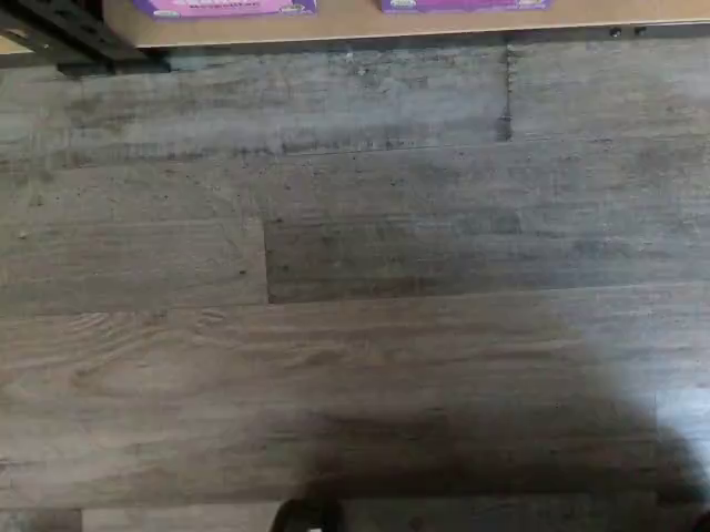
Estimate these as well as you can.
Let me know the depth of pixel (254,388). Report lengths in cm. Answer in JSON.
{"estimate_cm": 65.7}
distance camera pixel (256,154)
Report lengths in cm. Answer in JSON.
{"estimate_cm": 64.5}
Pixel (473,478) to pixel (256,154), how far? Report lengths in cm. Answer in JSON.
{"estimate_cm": 37.7}
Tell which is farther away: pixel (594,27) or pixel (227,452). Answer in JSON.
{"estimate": "pixel (227,452)"}
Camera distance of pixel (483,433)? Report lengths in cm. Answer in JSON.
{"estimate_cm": 64.8}
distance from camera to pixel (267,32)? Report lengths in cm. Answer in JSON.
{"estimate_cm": 57.0}
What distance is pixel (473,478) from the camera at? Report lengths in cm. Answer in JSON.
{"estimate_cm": 65.1}
